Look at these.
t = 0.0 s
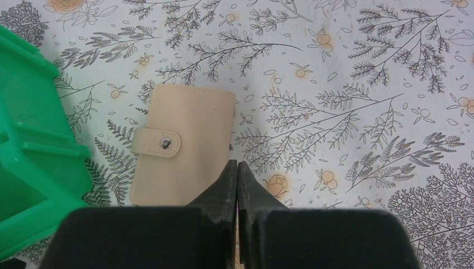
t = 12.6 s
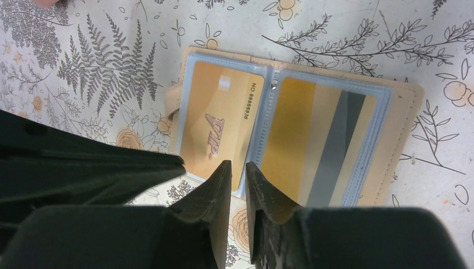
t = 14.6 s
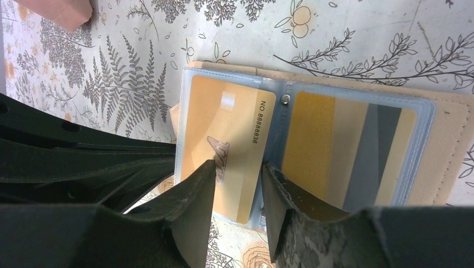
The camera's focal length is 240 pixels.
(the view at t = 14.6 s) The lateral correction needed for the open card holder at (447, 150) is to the right.
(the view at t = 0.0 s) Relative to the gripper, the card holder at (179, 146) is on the left.
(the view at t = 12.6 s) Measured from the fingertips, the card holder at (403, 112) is 99 mm away.
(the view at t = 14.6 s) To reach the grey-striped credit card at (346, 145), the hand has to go right.
